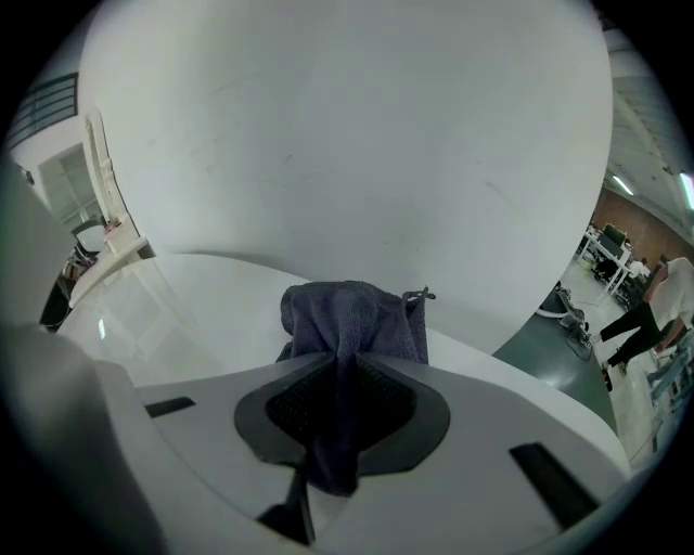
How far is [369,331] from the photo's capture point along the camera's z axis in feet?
0.367

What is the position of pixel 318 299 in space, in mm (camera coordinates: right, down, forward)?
(-22, 18, 121)

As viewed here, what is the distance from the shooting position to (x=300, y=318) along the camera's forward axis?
12.0 cm

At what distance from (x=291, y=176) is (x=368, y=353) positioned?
0.196 m

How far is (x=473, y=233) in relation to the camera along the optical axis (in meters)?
0.161

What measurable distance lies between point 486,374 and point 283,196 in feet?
0.881

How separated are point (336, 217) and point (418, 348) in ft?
0.531

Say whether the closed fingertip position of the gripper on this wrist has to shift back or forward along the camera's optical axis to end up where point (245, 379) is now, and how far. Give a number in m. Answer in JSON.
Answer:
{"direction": "back", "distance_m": 0.049}

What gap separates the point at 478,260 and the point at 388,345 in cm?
16.9

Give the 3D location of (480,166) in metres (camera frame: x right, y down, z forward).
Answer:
(0.133, -0.109, 0.118)

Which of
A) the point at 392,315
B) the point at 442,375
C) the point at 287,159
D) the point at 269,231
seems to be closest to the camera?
the point at 442,375

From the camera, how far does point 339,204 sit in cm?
18.0

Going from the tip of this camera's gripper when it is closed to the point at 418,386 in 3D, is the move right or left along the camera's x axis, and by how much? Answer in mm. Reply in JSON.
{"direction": "right", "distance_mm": 39}

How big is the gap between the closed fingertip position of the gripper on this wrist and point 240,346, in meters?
0.081

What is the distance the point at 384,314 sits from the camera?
0.384 ft

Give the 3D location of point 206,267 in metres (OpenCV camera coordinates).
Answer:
(-0.198, -0.012, 0.189)

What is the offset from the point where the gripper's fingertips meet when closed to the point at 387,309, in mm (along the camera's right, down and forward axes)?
(37, -28, 12)

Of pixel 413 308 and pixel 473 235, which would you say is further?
pixel 473 235

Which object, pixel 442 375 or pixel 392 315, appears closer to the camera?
pixel 442 375

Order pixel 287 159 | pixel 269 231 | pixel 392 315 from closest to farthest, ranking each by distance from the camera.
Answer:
pixel 392 315
pixel 287 159
pixel 269 231

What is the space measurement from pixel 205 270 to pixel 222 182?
128 millimetres

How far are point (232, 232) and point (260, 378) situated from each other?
26.2cm

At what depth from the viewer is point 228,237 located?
24.5 cm

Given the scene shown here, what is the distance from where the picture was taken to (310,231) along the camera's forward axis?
21.0cm

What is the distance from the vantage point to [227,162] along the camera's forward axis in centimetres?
16.3

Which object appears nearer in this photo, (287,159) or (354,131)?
(354,131)

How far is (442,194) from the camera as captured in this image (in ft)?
0.483
